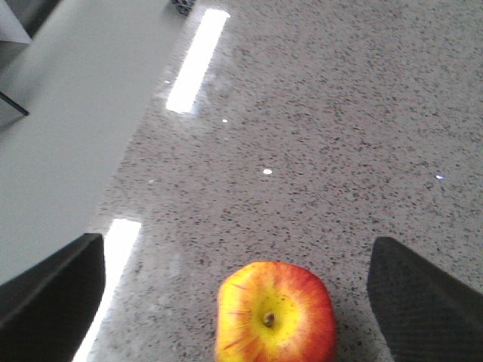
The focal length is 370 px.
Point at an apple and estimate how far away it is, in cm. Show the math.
Position in the image: (275, 312)
Edge pixels: (218, 311), (332, 311)
Apparent span = 332 − 218 = 114 px
True span ≈ 5.9 cm
Distance from the camera = focal length × true span ÷ apparent span = 370 × 5.9 ÷ 114 = 19.1 cm
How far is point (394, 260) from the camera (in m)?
0.099
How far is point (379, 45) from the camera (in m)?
0.377
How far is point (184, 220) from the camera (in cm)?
29.2
